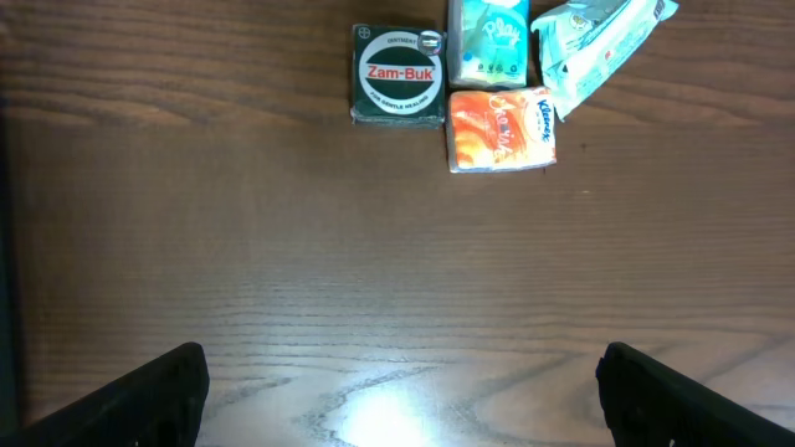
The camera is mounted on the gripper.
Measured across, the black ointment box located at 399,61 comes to 2.4 inches.
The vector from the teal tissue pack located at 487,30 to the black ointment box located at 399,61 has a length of 2.4 inches.
